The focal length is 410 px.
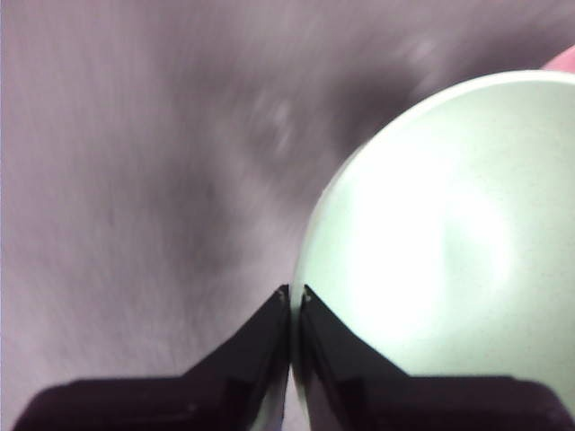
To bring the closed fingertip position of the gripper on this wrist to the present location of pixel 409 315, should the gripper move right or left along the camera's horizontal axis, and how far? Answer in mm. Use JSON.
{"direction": "right", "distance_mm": 47}

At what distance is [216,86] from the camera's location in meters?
0.322

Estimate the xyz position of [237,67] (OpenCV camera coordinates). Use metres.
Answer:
(-0.045, -0.118, 0.325)

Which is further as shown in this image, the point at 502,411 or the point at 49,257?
the point at 49,257

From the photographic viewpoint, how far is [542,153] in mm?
154

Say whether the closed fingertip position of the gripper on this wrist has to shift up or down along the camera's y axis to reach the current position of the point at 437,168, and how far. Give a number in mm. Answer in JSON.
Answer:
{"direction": "up", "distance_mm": 45}

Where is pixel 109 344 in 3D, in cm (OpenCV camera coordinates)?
(-13.2, 9.2, 29.3)

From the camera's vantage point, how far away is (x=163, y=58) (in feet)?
1.057

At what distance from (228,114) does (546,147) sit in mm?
228

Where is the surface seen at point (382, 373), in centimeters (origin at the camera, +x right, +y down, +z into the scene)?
(1.7, 3.1, 7.9)

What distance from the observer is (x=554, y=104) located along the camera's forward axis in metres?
0.137

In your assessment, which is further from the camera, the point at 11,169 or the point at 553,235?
the point at 11,169

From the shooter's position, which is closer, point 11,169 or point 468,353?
point 468,353

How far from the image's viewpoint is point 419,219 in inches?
6.43

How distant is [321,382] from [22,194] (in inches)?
11.90

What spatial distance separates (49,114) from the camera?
0.310m

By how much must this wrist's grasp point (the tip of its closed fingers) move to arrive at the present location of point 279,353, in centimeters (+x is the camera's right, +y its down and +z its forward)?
(-0.4, 0.8, -2.9)

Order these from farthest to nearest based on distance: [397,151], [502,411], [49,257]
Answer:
[49,257], [397,151], [502,411]

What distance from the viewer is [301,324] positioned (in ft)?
0.361

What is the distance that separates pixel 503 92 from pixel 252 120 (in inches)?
8.51

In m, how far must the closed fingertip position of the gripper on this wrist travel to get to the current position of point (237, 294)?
0.178

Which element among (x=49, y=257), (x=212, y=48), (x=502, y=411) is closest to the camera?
(x=502, y=411)

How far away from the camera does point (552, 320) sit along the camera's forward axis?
166 millimetres

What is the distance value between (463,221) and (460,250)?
1.2cm

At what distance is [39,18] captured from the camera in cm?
32.0

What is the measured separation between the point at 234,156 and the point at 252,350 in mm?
242

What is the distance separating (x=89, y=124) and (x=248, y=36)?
0.464ft
